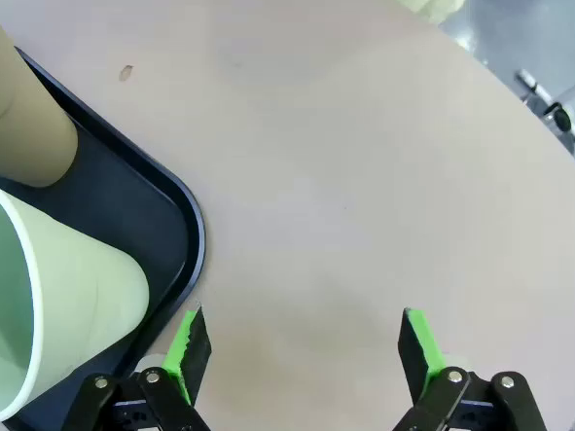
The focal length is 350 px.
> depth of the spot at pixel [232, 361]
That's 23.9 centimeters.
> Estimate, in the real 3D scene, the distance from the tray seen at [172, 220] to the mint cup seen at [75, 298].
Approximately 14.1 centimeters.
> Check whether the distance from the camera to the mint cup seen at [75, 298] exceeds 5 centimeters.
Yes.
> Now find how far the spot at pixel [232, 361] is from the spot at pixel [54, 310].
Estimated: 16.7 centimeters.
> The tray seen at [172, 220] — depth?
Around 25.0 centimeters.
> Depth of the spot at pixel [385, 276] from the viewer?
Somewhere near 26.1 centimeters.
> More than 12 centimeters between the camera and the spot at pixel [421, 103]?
Yes.
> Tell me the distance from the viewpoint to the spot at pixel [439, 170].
Somewhere near 28.1 centimeters.
